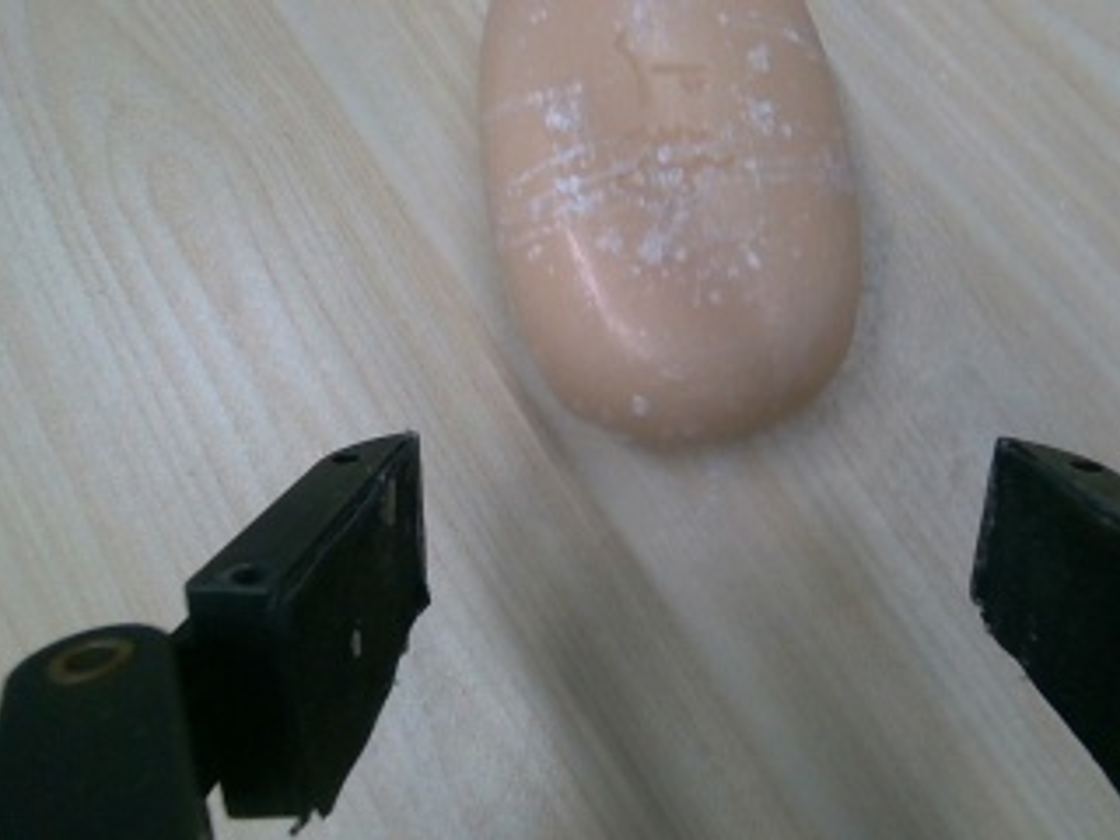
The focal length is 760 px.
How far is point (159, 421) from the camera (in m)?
0.137
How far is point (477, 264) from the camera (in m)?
0.139
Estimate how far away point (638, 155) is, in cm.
11.1
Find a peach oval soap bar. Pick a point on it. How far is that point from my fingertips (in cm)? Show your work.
Where the fingertips would meet: pixel (685, 463), depth ≈ 11.2 cm
Peach oval soap bar: pixel (673, 201), depth ≈ 10.9 cm
Ahead = object depth - fingertip depth = 10.9 - 11.2 = -0.3 cm
Right of the fingertips ≈ -0.2 cm
Down from the fingertips ≈ -3.8 cm
Total distance = √(ahead² + right² + down²) = √((-0.3)² + (-0.2)² + (-3.8)²) = 3.8 cm
